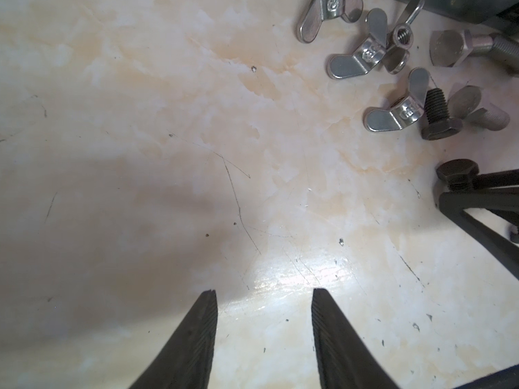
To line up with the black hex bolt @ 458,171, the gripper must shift right.
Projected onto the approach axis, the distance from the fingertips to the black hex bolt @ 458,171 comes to 9.5 cm.
